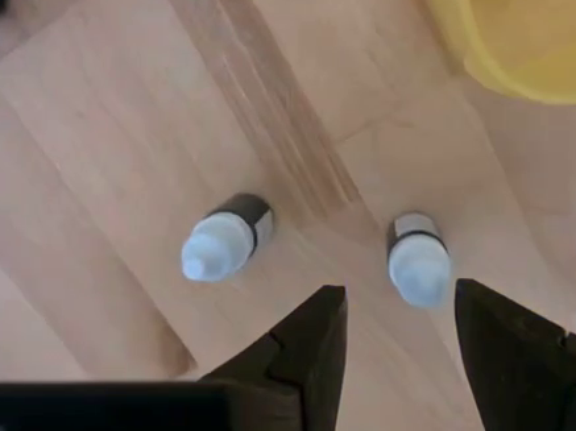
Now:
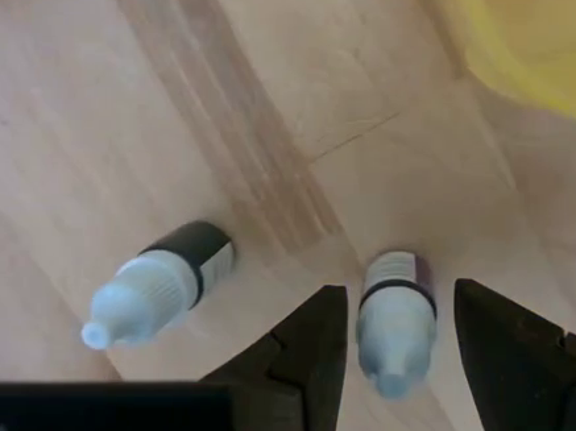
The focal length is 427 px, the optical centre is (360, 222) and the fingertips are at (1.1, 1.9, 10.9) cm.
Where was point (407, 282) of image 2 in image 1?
[424, 231]
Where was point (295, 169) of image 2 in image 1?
[324, 149]
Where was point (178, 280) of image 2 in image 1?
[242, 234]
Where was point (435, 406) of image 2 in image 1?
[434, 335]
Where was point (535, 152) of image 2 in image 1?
[512, 132]
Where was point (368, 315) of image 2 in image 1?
[396, 257]
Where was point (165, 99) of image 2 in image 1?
[216, 93]
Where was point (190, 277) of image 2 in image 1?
[249, 233]
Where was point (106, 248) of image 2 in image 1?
[164, 219]
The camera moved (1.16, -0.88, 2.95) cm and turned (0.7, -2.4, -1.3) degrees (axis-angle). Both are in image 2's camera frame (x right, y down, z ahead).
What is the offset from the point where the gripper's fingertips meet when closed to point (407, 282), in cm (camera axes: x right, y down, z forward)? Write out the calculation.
Match in image 1: (424, 231)
Lens distortion: small
Without the rotation = (424, 231) rotated by (-0.7, 2.4, 1.3) degrees = (442, 238)
Shift in y = 238 - 282 = -44 px
Pixels from centre = 238 - 222 = 16 px
Depth = (focal length · move down - pixels from centre · move ahead) / shift = (427 · (-0.88) - 16 · 2.95) / (-44) = (-375.76 - 47.2) / (-44) = -422.96 / (-44) = 9.6 cm
Right of the camera = (x - centre x) · depth / focal length = (407 - 360) · 9.6 / 427 = 1.1 cm
Down from the camera = (y - centre y) · depth / focal length = (282 - 222) · 9.6 / 427 = 1.3 cm
Offset = (right, down, depth) - fingertips = (1.1, 1.3, 9.6) - (1.1, 1.9, 10.9) = (0.0, -0.6, -1.3) cm
Between the fingers? yes
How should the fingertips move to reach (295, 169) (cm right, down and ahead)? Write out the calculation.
Match in image 1: (324, 149)
Lens distortion: small
Without the rotation = (324, 149) rotated by (-0.7, 2.4, 1.3) degrees = (344, 154)
Shift in x = 344 - 295 = 49 px
Pixels from centre = 344 - 360 = -16 px
Depth = (focal length · move right - pixels from centre · move ahead) / shift = (427 · 1.16 - (-16) · 2.95) / 49 = (495.32 - (-47.2)) / 49 = 542.52 / 49 = 11.1 cm
Right of the camera = (x - centre x) · depth / focal length = (295 - 360) · 11.1 / 427 = -1.7 cm
Down from the camera = (y - centre y) · depth / focal length = (169 - 222) · 11.1 / 427 = -1.4 cm
Offset = (right, down, depth) - fingertips = (-1.7, -1.4, 11.1) - (1.1, 1.9, 10.9) = (-2.8, -3.3, 0.2) cm
Between the fingers? no
